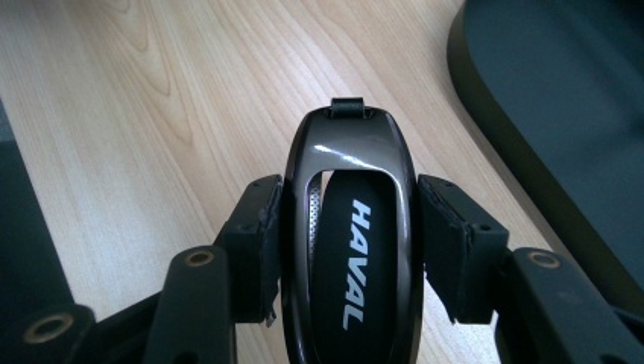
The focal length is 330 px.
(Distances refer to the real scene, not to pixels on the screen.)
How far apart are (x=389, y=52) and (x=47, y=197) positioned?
23.9 cm

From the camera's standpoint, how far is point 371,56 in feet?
0.735

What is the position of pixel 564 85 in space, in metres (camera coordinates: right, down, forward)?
(0.161, -0.064, 0.217)

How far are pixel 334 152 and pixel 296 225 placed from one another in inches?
0.89

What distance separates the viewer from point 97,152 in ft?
0.690

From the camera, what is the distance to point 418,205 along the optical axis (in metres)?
0.089

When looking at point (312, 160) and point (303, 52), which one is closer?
point (312, 160)

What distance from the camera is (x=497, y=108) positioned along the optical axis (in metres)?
0.187

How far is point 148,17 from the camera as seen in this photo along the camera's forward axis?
23.3 centimetres

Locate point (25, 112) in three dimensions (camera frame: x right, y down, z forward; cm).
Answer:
(-19.7, -4.6, 21.7)

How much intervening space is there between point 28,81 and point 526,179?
0.329 metres

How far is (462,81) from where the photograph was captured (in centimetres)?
20.7

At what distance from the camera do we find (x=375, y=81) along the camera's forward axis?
0.220 m

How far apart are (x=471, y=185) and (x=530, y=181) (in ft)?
0.105

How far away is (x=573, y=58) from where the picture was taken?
221 millimetres

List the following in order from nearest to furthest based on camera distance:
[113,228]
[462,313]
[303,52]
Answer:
[462,313]
[113,228]
[303,52]

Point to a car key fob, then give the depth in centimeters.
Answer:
(350,234), 8.6 centimeters

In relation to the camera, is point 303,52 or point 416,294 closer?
point 416,294
